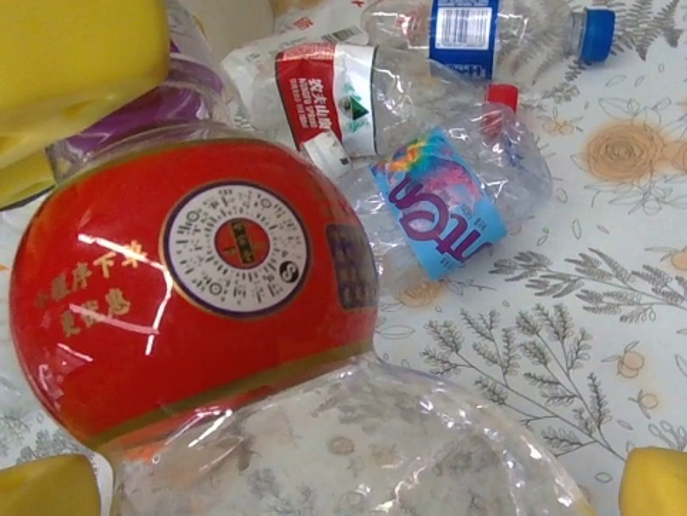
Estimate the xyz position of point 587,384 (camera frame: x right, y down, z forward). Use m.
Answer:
(0.119, 0.061, 0.267)

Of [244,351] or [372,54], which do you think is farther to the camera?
[372,54]

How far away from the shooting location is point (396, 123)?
0.354m

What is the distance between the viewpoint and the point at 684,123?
0.315 meters

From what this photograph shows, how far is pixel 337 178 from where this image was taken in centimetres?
36.0

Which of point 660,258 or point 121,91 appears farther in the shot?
point 660,258

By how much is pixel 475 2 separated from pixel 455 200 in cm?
14.2

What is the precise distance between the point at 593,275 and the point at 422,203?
0.324ft

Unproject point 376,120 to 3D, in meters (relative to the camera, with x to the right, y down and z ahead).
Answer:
(0.021, -0.087, 0.354)

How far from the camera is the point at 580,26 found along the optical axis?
1.135ft

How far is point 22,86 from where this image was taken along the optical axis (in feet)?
0.227

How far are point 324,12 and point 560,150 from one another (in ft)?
0.728

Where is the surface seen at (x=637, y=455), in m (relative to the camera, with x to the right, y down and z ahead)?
(0.048, 0.032, 0.089)

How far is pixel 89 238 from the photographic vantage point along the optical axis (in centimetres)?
8.1

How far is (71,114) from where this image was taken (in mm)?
81

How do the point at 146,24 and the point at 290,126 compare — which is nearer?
the point at 146,24

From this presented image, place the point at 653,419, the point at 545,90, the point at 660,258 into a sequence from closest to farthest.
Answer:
the point at 653,419
the point at 660,258
the point at 545,90

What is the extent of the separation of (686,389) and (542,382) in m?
0.063

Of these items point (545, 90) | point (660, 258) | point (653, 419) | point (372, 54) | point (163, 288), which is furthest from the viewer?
point (545, 90)

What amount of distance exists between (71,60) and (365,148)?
0.305 m

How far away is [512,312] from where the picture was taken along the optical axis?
29.9cm

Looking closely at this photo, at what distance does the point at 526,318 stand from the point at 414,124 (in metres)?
0.141

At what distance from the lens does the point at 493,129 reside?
304mm
